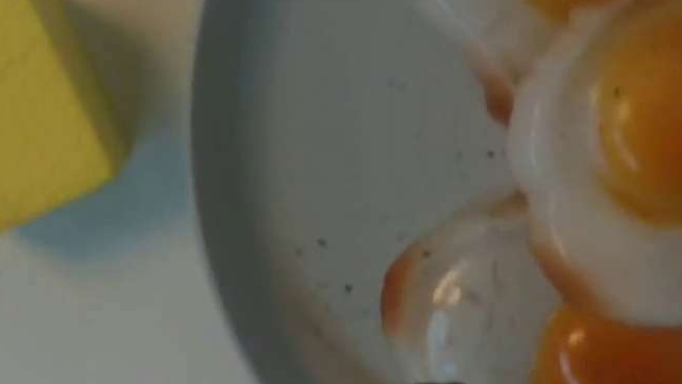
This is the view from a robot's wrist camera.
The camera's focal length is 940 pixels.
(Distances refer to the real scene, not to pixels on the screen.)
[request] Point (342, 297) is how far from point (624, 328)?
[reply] 59 millimetres
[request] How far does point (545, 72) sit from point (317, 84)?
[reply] 46 millimetres
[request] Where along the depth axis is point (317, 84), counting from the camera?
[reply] 193 millimetres
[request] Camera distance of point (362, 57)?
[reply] 194 millimetres
